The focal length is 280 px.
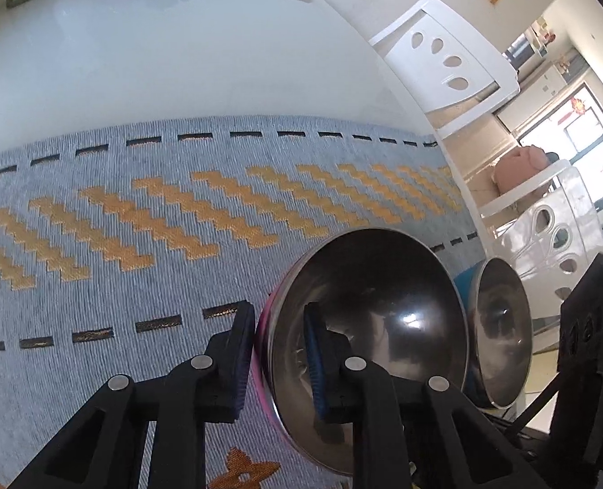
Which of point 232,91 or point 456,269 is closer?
point 232,91

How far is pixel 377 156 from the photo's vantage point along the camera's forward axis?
0.25 m

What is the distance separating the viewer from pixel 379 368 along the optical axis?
78mm

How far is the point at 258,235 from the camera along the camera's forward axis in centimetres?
17.2

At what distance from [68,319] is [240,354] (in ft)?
0.36

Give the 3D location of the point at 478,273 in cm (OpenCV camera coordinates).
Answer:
(12.0, 2.0, 15.8)

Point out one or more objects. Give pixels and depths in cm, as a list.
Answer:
- grey cloth (100, 255): 12.6 cm
- white desk (173, 48): 20.7 cm
- pink bowl (369, 335): 16.2 cm
- blue bowl (499, 330): 18.8 cm

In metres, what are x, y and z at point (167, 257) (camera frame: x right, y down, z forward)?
(-0.076, 0.008, 0.144)

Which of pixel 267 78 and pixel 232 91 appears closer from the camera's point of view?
pixel 232 91

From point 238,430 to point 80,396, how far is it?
9.1cm

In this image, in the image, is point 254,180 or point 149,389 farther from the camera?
point 254,180

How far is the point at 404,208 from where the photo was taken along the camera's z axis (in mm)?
241

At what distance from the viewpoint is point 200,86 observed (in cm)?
20.0

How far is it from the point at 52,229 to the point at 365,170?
249 mm

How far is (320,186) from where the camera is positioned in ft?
0.68

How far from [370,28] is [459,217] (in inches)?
27.98

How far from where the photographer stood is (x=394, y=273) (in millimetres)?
153

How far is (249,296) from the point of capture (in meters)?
0.16
